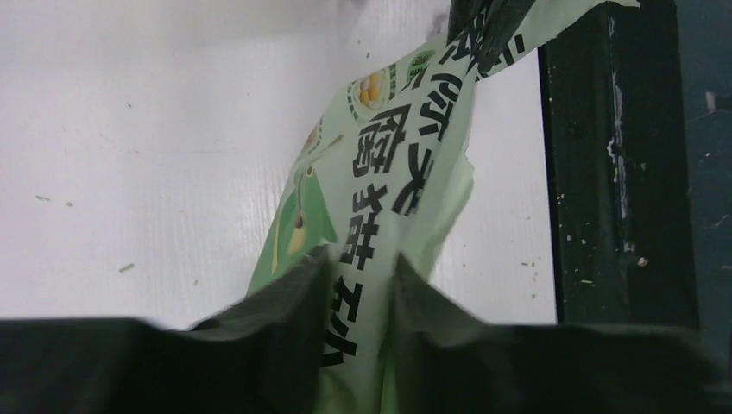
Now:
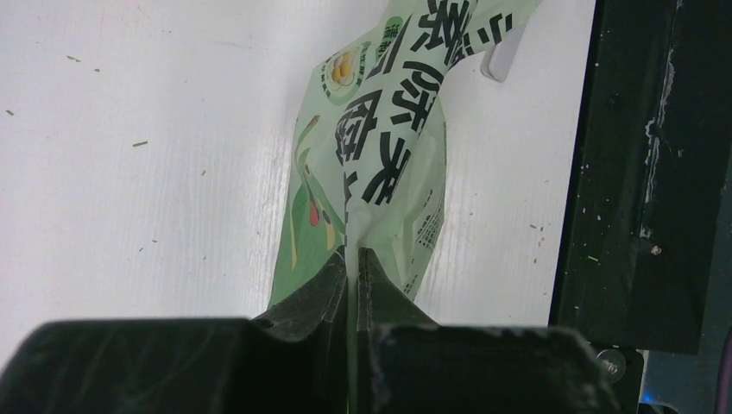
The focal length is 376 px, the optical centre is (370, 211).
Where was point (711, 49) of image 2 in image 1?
[648, 66]
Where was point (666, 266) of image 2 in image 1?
[656, 275]
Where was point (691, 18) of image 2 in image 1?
[625, 42]
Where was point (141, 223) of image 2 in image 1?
hidden
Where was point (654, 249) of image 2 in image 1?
[641, 261]
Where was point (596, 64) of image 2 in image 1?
[550, 99]
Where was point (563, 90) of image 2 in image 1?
[525, 130]
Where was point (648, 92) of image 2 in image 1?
[603, 116]
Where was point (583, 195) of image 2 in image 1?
[565, 223]
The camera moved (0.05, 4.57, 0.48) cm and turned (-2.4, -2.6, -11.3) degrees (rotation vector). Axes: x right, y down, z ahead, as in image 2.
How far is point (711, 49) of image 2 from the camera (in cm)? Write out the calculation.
In image 1: (648, 66)
Lens distortion: small
Corrected for the turn = (648, 66) rotated by (2.4, 2.6, 11.3) degrees = (706, 104)
Shift in y = 104 - 49 = 55 px
Pixels from centre = 104 - 211 = -107 px
Depth = (focal length * move down - pixels from centre * move ahead) / shift = (376 * 4.57 - (-107) * 0.48) / 55 = (1718.32 - (-51.36)) / 55 = 1769.68 / 55 = 32.2 cm
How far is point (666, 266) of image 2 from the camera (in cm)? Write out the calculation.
In image 1: (656, 275)
Lens distortion: small
Corrected for the turn = (656, 275) rotated by (2.4, 2.6, 11.3) degrees = (664, 319)
Shift in y = 319 - 266 = 53 px
Pixels from centre = 319 - 211 = 108 px
Depth = (focal length * move down - pixels from centre * move ahead) / shift = (376 * 4.57 - 108 * 0.48) / 53 = (1718.32 - 51.84) / 53 = 1666.48 / 53 = 31.4 cm
